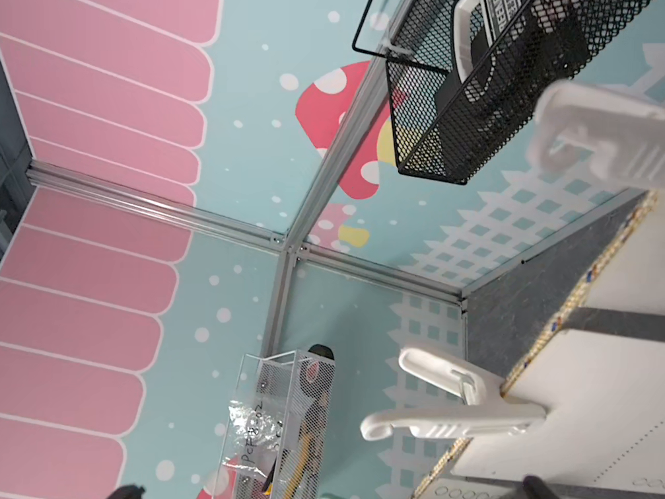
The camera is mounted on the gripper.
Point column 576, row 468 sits 228 mm from the camera.
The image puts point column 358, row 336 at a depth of 978 mm.
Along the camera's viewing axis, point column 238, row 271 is 935 mm out.
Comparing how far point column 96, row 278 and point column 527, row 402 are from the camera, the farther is point column 96, row 278.
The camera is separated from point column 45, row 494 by 684 mm.
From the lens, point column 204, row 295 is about 892 mm away.
